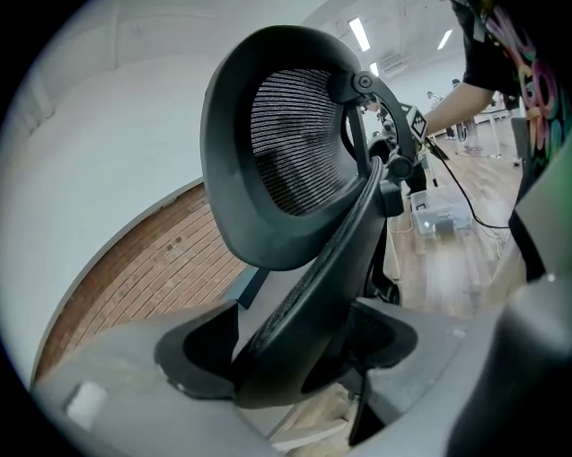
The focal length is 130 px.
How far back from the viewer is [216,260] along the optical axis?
82.0 centimetres

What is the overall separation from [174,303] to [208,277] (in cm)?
27.0

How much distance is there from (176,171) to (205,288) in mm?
744

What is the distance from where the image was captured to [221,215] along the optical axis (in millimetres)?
113

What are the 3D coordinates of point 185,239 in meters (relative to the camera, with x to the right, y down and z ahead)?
(-0.619, 0.064, 0.723)

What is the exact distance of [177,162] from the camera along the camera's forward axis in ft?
2.17

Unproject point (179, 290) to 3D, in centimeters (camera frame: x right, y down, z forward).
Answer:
(-64.4, 36.9, 64.9)

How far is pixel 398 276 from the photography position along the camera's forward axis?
86.5 cm

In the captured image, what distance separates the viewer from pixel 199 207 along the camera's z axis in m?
0.80

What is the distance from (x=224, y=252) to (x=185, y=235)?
0.885ft

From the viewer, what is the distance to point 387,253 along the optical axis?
84.0 cm

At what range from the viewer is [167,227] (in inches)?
26.19

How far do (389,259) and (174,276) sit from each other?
1.46 meters

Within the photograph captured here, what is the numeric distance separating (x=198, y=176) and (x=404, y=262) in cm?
175.3

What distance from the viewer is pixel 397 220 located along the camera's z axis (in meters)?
1.41

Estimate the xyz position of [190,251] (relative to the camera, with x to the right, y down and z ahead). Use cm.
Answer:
(-58.7, 14.2, 73.2)

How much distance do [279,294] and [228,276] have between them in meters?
0.49

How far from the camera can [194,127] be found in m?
0.73
